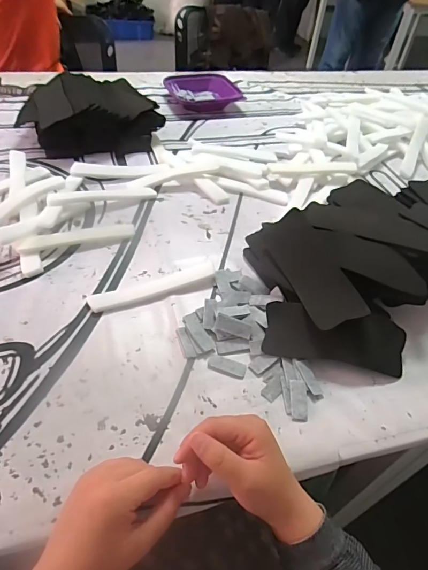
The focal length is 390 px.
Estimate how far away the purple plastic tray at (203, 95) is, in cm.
105.8
